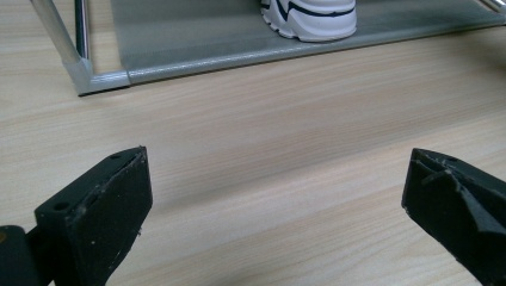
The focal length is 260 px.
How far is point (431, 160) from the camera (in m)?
0.078
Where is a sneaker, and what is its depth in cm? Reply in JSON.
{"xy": [309, 20], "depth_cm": 22.2}
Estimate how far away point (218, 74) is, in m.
0.213
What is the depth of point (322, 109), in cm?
20.7
